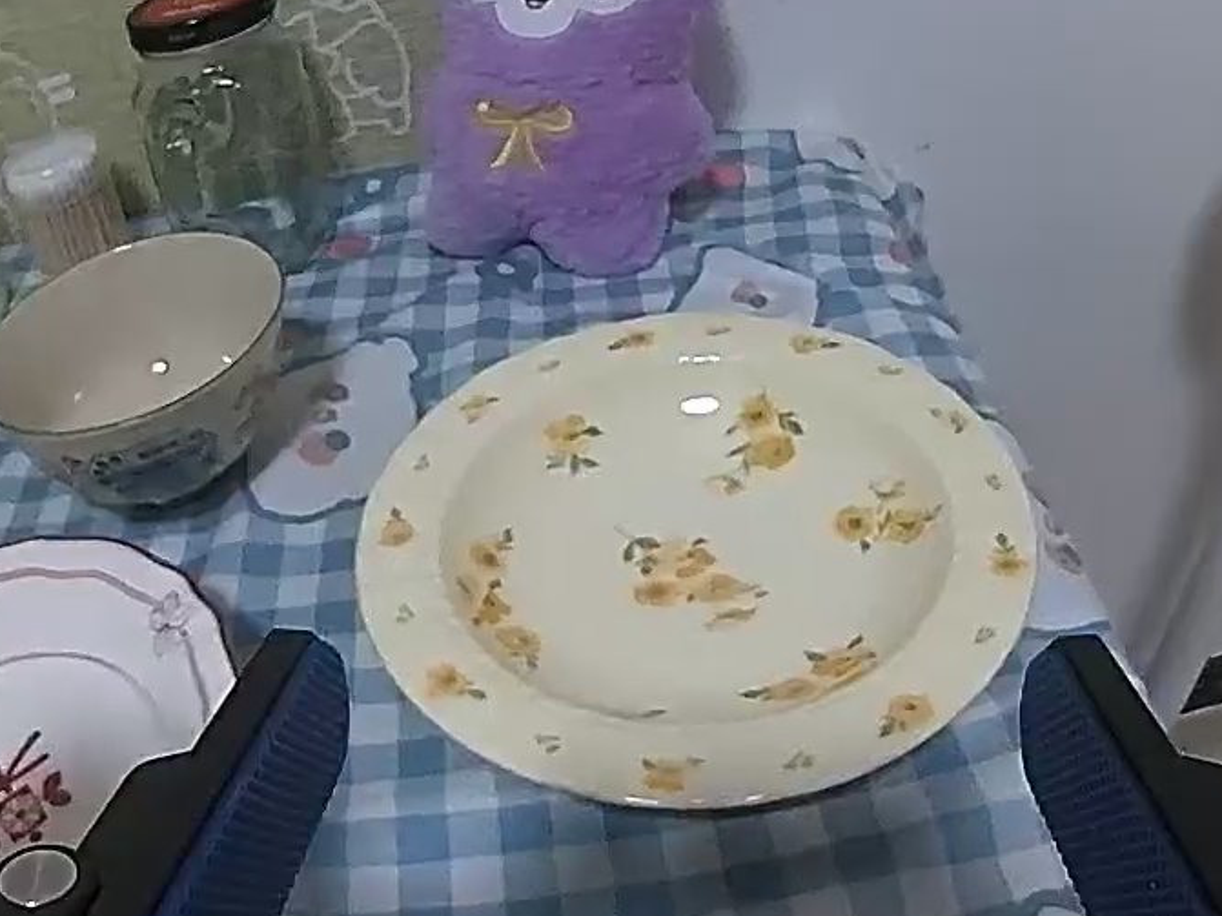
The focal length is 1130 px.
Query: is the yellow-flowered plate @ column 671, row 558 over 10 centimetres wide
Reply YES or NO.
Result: YES.
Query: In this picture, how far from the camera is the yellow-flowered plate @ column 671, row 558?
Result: About 36.2 centimetres.
